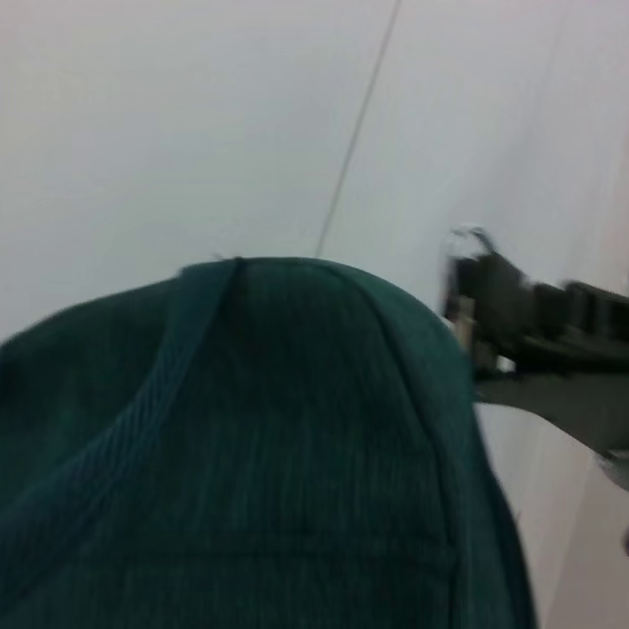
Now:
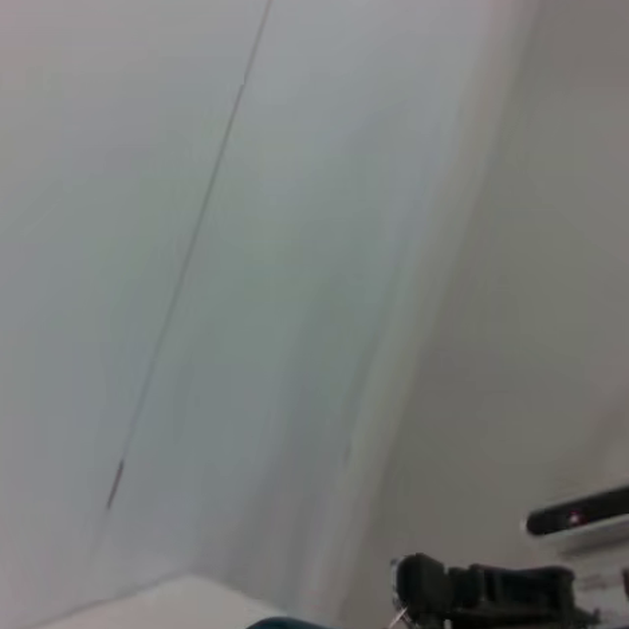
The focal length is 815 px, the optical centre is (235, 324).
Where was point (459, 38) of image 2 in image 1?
[623, 40]
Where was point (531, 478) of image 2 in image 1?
out of view
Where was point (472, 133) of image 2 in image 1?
out of view
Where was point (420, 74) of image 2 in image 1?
[580, 72]
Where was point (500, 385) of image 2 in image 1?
out of view
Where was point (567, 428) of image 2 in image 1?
out of view
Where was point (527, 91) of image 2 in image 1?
out of view
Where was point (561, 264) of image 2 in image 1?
out of view
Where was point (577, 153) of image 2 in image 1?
out of view
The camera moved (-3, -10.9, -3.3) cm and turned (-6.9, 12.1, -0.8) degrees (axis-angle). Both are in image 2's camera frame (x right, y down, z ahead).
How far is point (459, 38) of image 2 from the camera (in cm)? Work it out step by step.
Same point in image 1: (623, 40)
Lens distortion: small
With the camera's turn undone = (623, 40) rotated by (6.9, -12.1, 0.8) degrees = (446, -45)
Shift in y = -45 - 38 = -83 px
Pixels from centre = -45 - 324 = -369 px
Depth = (focal length * move down - pixels from centre * move ahead) / shift = (815 * (-10.9) - (-369) * (-3.3)) / (-83) = (-8883.5 - 1217.7) / (-83) = -10101.2 / (-83) = 121.7 cm
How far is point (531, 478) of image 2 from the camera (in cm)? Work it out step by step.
Same point in image 1: out of view, so can't triangulate
Estimated depth ~ 154.5 cm
